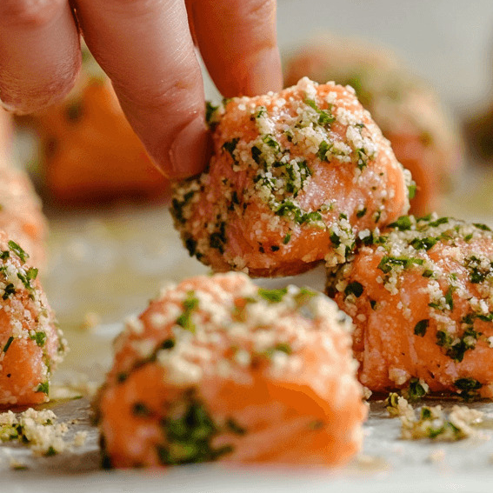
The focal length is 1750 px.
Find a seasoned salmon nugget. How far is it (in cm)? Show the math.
Location: (233, 378)
Endpoints: (104, 385), (355, 374)
Span in pixels = sqrt((355 - 104)^2 + (385 - 374)^2) = 251 px
Physical span: about 3.8 cm
Depth = focal length * physical span / span in pixels = 1750 * 3.8 / 251 = 26.5 cm
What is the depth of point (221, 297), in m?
0.28
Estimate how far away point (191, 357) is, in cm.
26.4
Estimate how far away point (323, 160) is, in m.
0.31
